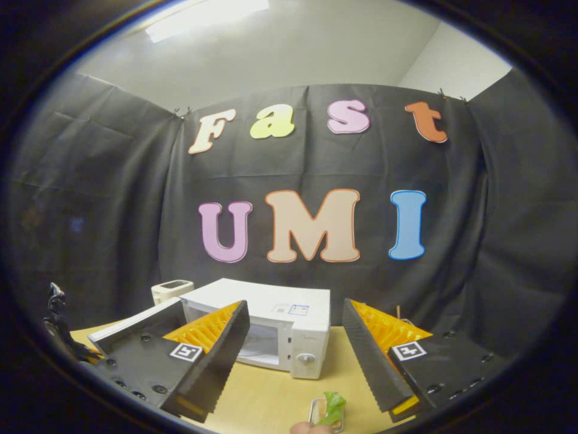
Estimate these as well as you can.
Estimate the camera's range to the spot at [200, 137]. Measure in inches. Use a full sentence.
In this image, the depth of the spot at [200, 137] is roughly 36.7 inches.
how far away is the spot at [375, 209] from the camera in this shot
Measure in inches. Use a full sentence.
The camera sees the spot at [375, 209] at a depth of 27.5 inches.
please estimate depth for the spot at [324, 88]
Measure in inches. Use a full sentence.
By my estimate, the spot at [324, 88] is 31.0 inches from the camera.
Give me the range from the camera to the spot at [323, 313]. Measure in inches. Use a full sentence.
The range from the camera to the spot at [323, 313] is 16.7 inches.
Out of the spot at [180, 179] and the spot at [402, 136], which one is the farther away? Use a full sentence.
Ranking the spot at [180, 179] and the spot at [402, 136] by depth, the farther comes out as the spot at [180, 179].
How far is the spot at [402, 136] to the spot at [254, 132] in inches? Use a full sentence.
Going straight from the spot at [402, 136] to the spot at [254, 132] covers 26.9 inches.
